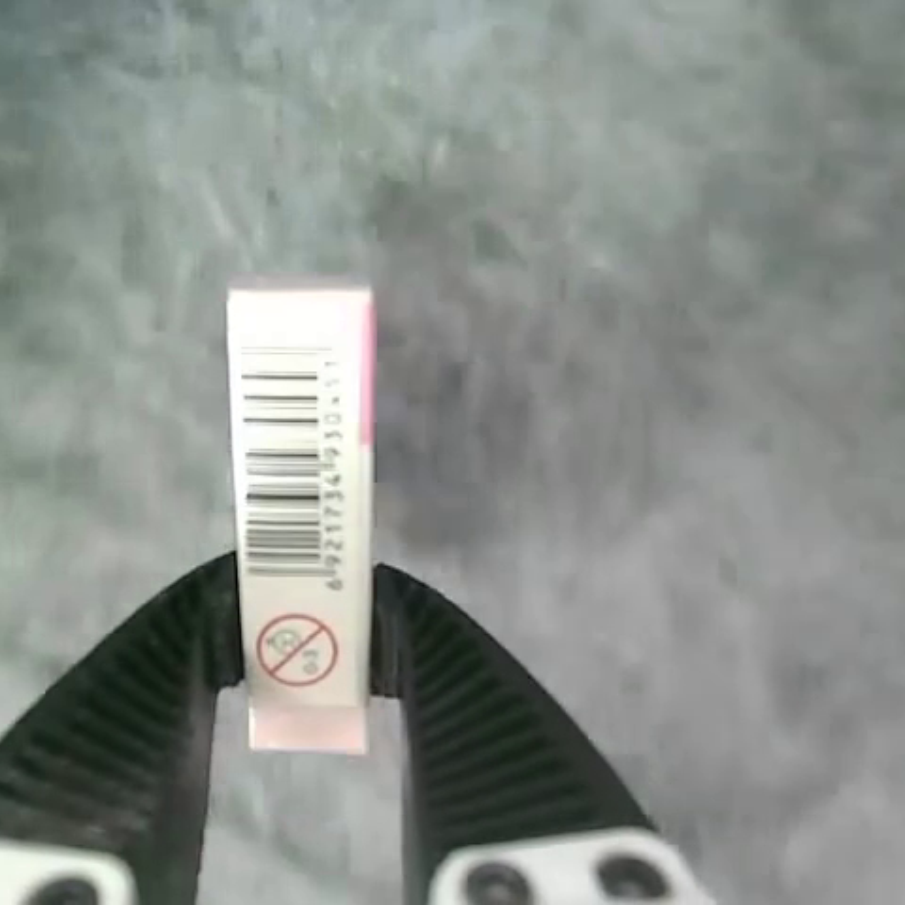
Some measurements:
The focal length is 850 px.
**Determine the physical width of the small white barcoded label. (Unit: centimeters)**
Just about 1.8 cm.

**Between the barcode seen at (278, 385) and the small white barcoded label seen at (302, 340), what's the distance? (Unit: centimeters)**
Approximately 0.6 cm.

